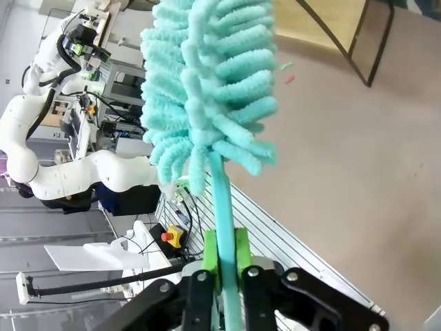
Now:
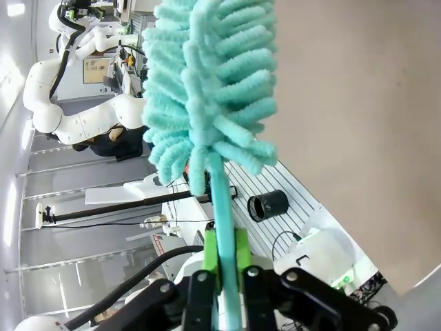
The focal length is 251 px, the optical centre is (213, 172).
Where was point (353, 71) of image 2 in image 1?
[386, 168]
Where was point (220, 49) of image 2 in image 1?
moved
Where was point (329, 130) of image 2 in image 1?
[356, 219]
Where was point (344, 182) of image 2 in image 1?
[369, 265]
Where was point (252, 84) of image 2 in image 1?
moved
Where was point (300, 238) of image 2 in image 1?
hidden
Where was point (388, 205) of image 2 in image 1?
[410, 280]
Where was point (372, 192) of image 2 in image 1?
[396, 272]
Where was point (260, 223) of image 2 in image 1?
hidden
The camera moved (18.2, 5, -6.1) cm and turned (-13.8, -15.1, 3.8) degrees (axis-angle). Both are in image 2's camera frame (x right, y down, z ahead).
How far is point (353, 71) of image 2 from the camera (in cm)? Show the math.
In image 1: (386, 168)
Lens distortion: too large to triangulate
Estimated depth ~ 34.0 cm
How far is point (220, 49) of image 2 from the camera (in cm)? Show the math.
In image 1: it moved, so can't triangulate
Estimated depth ~ 11.2 cm
